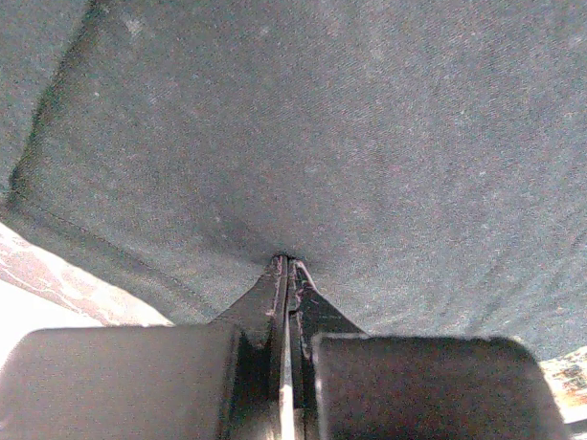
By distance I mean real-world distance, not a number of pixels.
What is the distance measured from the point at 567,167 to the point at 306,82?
8.5 cm

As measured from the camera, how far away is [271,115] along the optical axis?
108 millimetres

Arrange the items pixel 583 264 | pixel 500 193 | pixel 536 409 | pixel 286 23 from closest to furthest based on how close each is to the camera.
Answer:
pixel 536 409, pixel 286 23, pixel 500 193, pixel 583 264

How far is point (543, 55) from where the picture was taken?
0.093 m

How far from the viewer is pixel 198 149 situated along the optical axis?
117mm

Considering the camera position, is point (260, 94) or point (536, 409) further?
point (260, 94)

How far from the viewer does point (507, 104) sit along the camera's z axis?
102 mm

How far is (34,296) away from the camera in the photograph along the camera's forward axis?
174 millimetres

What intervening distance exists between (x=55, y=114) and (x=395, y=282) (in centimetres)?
13.5

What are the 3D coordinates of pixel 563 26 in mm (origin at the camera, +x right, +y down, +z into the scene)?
(65, -47, 89)

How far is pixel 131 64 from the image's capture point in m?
0.100

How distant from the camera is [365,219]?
5.24 inches

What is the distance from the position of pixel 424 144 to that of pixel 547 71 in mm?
35

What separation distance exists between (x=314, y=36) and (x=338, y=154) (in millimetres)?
35

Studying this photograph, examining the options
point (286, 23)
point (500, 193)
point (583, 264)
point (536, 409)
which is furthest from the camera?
point (583, 264)

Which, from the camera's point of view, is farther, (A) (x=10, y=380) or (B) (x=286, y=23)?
(B) (x=286, y=23)

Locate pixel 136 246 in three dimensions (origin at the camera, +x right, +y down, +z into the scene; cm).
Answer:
(-6.2, 1.0, 14.7)

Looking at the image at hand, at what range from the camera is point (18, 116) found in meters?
0.109

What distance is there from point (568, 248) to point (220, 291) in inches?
5.43

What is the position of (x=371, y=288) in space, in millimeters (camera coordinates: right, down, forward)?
(33, 29, 158)

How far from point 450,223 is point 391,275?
0.108ft

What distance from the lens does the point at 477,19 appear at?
89 mm
